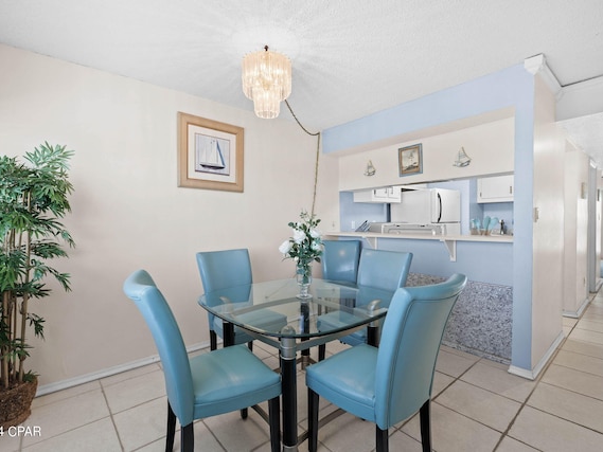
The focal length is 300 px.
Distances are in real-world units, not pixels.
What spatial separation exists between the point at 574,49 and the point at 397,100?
4.21 ft

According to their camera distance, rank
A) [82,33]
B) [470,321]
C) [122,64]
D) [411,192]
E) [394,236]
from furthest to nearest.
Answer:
[411,192] > [394,236] > [470,321] > [122,64] > [82,33]

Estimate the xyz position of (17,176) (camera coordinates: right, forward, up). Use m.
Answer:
(-1.59, 1.68, 0.28)

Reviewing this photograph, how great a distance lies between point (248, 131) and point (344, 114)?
1085 millimetres

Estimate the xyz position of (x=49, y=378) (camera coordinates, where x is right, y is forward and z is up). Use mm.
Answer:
(-1829, 2178, -1107)

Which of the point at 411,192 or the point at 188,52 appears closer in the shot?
the point at 188,52

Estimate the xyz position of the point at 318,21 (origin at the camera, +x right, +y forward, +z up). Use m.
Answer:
(0.10, 1.76, 1.21)

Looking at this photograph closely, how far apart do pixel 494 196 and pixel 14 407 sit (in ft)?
17.5

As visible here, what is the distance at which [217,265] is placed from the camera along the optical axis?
2480mm

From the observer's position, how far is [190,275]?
2807 mm

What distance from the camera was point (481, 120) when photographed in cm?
259

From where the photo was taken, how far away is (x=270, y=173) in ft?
11.1

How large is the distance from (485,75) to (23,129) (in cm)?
348

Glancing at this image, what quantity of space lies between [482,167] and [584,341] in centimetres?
204

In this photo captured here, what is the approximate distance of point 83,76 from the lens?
228 cm

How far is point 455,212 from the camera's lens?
4.78 m

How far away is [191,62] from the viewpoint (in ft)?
7.38

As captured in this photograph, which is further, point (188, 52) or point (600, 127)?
point (600, 127)

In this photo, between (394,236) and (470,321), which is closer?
(470,321)

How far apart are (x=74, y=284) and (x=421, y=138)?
3.39 metres

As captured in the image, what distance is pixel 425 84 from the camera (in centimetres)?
257

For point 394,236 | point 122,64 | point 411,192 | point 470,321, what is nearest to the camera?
point 122,64

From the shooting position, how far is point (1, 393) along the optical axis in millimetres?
1757
